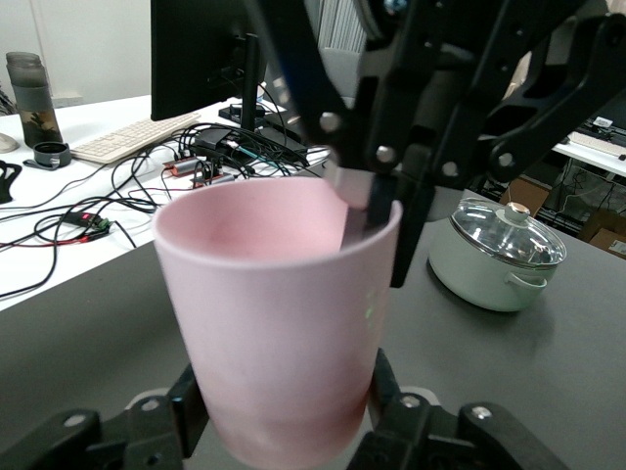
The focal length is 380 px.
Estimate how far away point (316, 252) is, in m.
0.147
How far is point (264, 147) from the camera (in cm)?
107.4
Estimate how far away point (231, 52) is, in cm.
97.0
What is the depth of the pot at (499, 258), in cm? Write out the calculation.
Real size ≈ 21.3 cm
Edge pixels: (464, 299), (527, 210)
Apparent size = √((527 - 464)² + (299 - 210)²) = 109 px
Distance from the camera = focal length × real size / apparent size = 380 × 21.3 / 109 = 74.3 cm
